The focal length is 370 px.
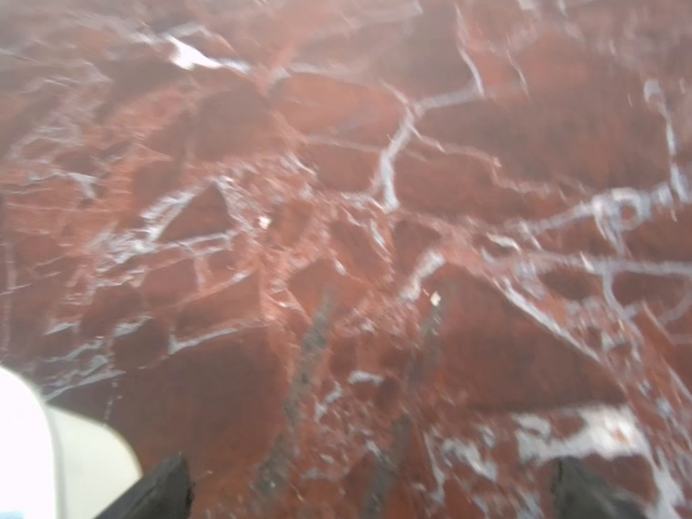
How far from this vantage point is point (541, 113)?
0.23 meters

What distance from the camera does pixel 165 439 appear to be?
16.2 cm

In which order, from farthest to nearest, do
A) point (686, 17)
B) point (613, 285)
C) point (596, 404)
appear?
point (686, 17) → point (613, 285) → point (596, 404)

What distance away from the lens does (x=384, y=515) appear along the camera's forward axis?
14.0cm

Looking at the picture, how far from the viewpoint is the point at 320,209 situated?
0.693 feet

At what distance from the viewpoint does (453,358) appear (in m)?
0.16

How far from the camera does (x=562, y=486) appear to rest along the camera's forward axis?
0.08 m

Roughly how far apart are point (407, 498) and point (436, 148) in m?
0.17

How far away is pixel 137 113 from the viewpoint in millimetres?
266

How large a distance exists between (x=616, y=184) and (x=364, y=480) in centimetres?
19.7

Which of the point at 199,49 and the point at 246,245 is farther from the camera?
the point at 199,49

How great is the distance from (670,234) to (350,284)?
16.8 centimetres

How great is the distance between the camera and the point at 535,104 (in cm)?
23.4

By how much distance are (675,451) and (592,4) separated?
300 mm

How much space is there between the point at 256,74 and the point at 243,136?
6.0 centimetres

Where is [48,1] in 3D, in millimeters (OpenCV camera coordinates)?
(-269, -220, 351)

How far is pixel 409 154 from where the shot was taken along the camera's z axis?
0.22 metres

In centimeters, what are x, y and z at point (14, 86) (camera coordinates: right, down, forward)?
(-25.1, -12.4, 29.5)

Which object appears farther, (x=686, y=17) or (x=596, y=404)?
(x=686, y=17)

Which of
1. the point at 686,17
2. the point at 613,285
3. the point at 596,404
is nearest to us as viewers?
the point at 596,404

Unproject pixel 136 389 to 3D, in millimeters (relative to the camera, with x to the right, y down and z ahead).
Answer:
(-96, 56, 174)

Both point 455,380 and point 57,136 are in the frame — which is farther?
point 57,136

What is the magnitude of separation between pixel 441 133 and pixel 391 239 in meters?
0.08
